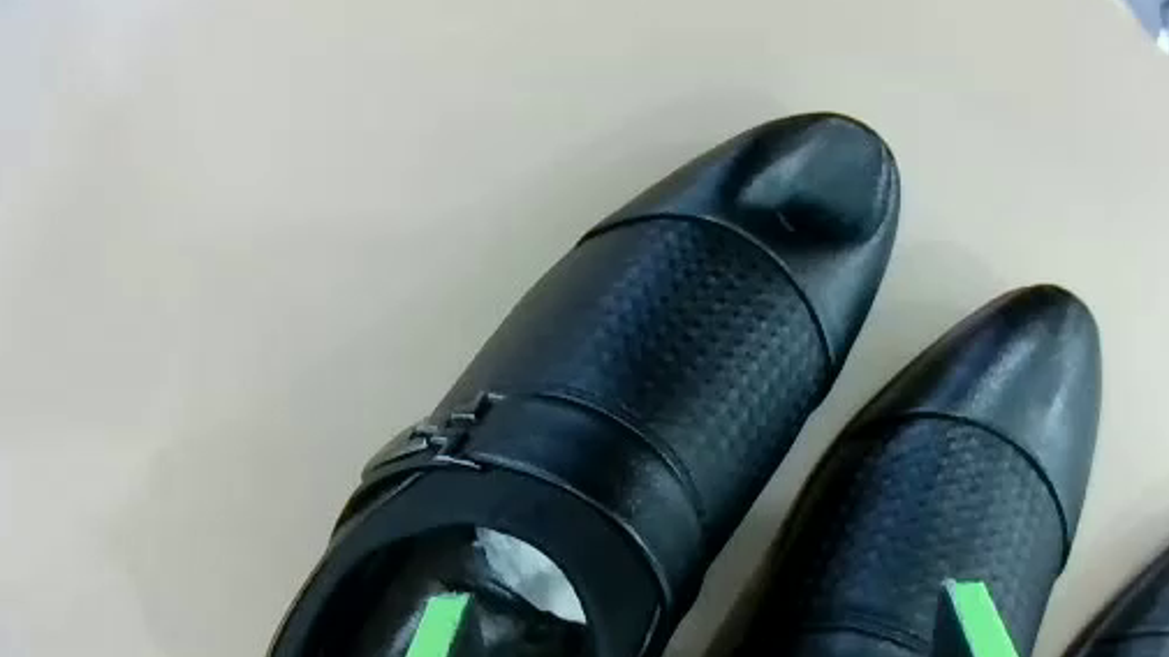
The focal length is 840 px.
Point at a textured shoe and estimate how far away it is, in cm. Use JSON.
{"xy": [570, 491], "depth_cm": 17.2}
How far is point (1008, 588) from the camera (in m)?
0.21
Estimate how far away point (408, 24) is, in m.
0.27
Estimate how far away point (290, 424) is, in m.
0.24
